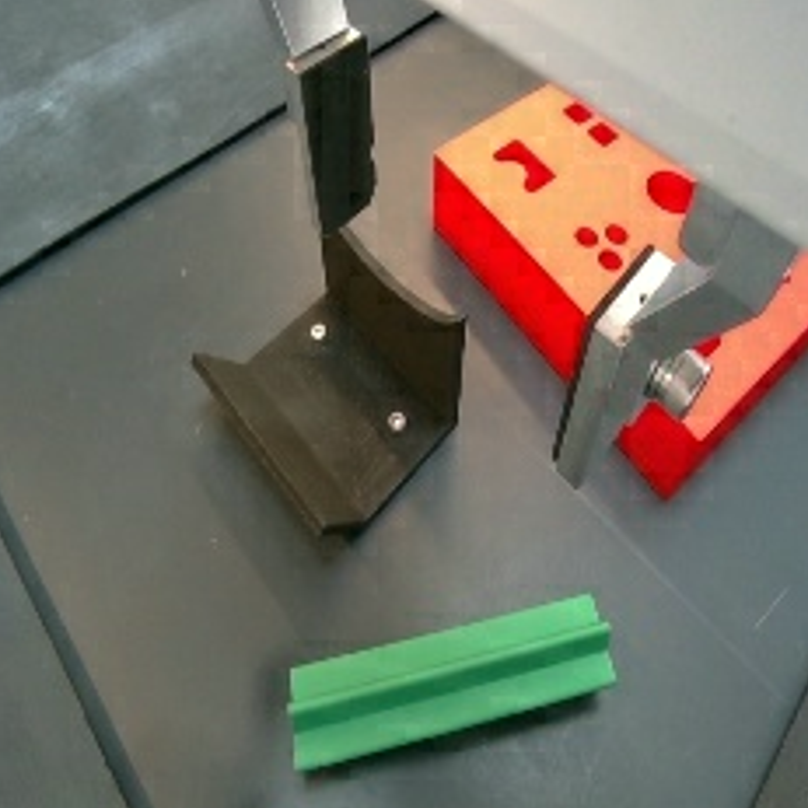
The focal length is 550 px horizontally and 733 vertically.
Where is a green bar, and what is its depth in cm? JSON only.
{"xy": [435, 683], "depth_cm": 24.9}
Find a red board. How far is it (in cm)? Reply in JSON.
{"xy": [547, 201], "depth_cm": 36.4}
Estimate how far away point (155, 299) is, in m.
0.388
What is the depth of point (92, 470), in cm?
32.6
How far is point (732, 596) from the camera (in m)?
0.298
